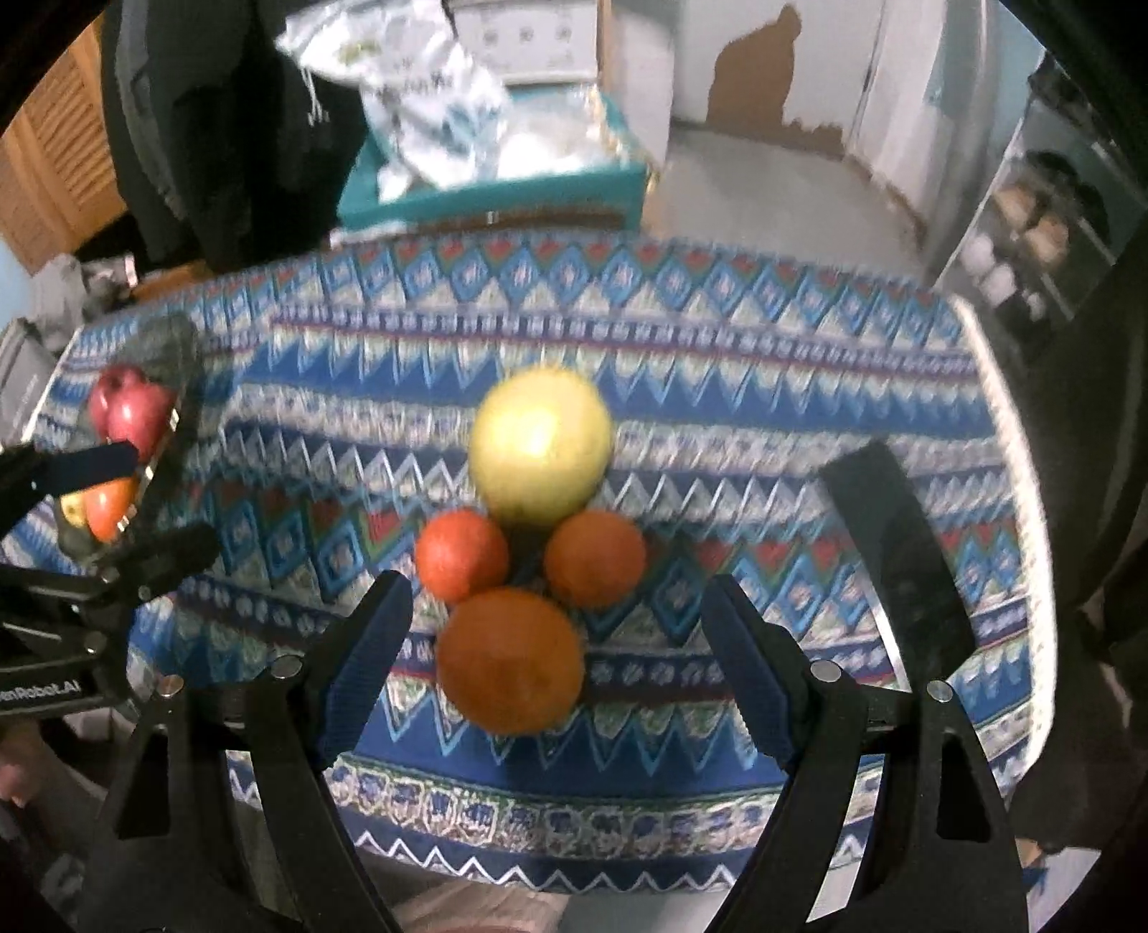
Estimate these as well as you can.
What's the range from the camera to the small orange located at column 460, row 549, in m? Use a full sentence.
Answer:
The range from the camera to the small orange located at column 460, row 549 is 0.19 meters.
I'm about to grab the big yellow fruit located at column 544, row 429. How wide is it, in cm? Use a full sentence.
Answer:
The big yellow fruit located at column 544, row 429 measures 7 centimeters across.
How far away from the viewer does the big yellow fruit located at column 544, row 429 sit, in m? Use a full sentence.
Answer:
In this image, the depth of the big yellow fruit located at column 544, row 429 is roughly 0.19 meters.
